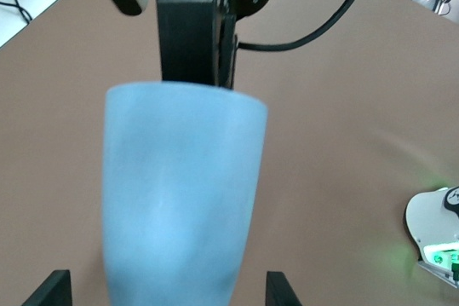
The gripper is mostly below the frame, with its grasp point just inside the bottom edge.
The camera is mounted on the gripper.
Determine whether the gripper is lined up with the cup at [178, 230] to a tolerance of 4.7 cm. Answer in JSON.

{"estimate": true}

